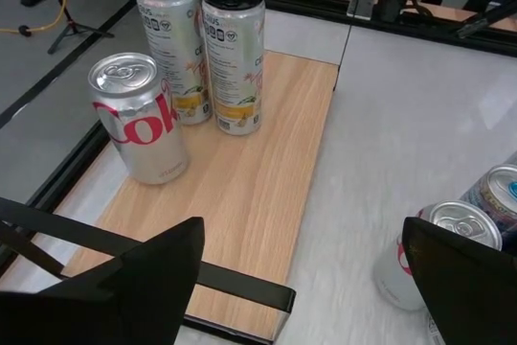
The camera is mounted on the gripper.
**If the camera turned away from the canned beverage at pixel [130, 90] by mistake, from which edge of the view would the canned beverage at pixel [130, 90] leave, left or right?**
Left.

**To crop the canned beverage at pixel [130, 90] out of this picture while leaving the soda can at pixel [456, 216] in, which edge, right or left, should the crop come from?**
Left.

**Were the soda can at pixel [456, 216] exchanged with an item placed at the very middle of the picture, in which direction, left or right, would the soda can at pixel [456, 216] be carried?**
Left.

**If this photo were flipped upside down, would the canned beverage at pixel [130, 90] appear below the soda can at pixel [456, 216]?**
Yes.

